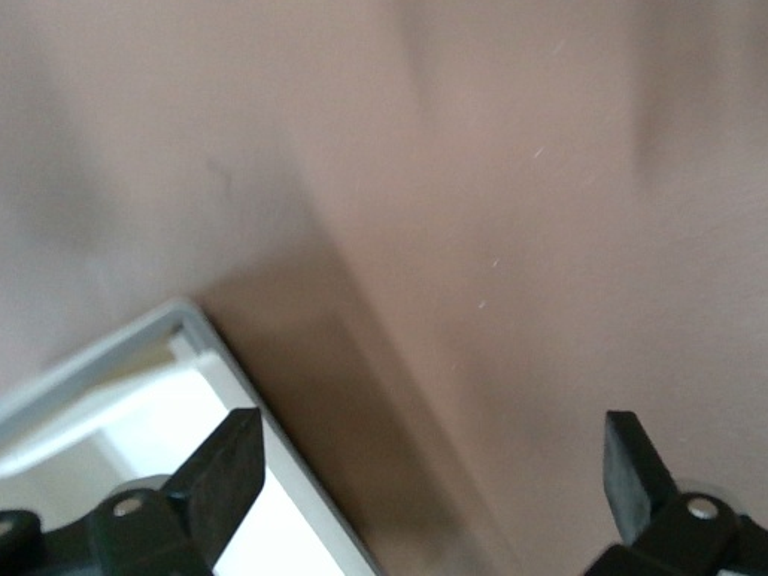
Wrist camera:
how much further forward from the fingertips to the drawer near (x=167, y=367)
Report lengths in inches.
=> About 7.9 in.
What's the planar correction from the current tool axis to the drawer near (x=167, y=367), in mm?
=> It's 184 mm left and 47 mm down in the gripper's frame.
